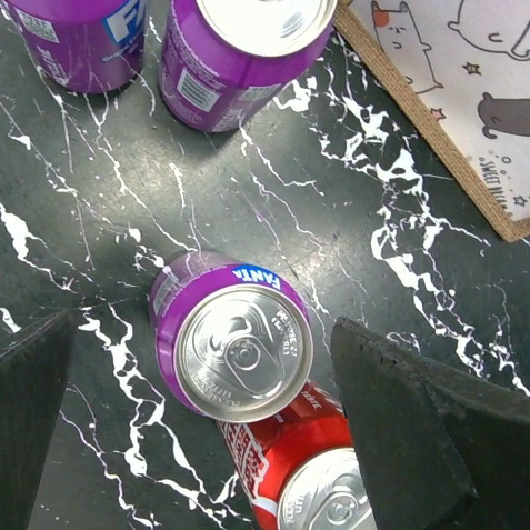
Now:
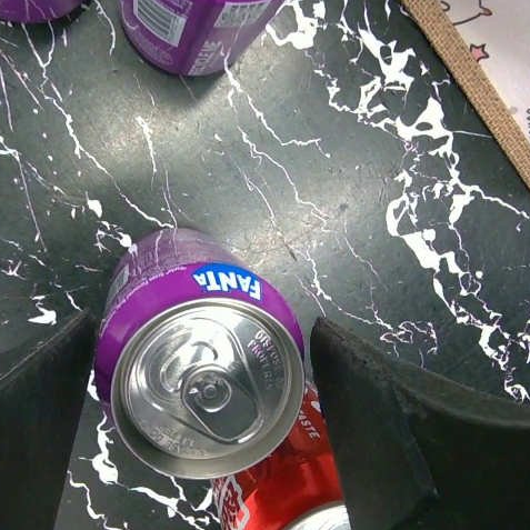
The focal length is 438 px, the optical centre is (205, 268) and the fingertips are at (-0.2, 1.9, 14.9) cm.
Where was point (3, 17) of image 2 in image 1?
[71, 88]
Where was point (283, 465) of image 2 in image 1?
[293, 426]
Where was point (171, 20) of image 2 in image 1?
[207, 94]
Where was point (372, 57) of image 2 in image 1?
[354, 117]
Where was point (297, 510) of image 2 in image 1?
[305, 455]
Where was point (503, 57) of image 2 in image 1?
[456, 118]
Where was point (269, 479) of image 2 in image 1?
[282, 438]
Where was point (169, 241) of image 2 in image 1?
[197, 260]
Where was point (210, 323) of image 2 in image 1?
[244, 304]
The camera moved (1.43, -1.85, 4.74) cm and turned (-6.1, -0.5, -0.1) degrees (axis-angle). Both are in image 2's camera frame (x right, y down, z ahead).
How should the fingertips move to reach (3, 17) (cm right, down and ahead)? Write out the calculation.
In image 1: (71, 88)
Lens distortion: small
With the camera's turn undone = (71, 88) rotated by (6.1, 0.5, 0.1) degrees = (69, 31)
Disparity in x = 69 - 3 = 66 px
Pixels from centre = 69 - 205 = -136 px
Depth = (focal length * move right - pixels from centre * move ahead) / disparity = (438 * 1.43 - (-136) * 4.74) / 66 = (626.34 - (-644.64)) / 66 = 1270.98 / 66 = 19.3 cm
Right of the camera ≈ -9.0 cm
Down from the camera ≈ -11.3 cm
From the fingertips = (right, down, depth) - fingertips = (-9.0, -11.3, 19.3) - (-0.2, 1.9, 14.9) = (-8.8, -13.2, 4.4) cm
Between the fingers? no
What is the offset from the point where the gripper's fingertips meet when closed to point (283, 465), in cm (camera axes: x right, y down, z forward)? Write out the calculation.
In image 1: (293, 426)
Lens distortion: small
With the camera's turn undone = (293, 426) rotated by (6.1, 0.5, 0.1) degrees = (294, 375)
Disparity in y = 375 - 465 = -90 px
Pixels from centre = 375 - 268 = 107 px
Depth = (focal length * move down - pixels from centre * move ahead) / disparity = (438 * (-1.85) - 107 * 4.74) / (-90) = (-810.3 - 507.18) / (-90) = -1317.48 / (-90) = 14.6 cm
Right of the camera = (x - centre x) * depth / focal length = (283 - 205) * 14.6 / 438 = 2.6 cm
Down from the camera = (y - centre y) * depth / focal length = (465 - 268) * 14.6 / 438 = 6.6 cm
From the fingertips = (right, down, depth) - fingertips = (2.6, 6.6, 14.6) - (-0.2, 1.9, 14.9) = (2.8, 4.7, -0.3) cm
Between the fingers? no
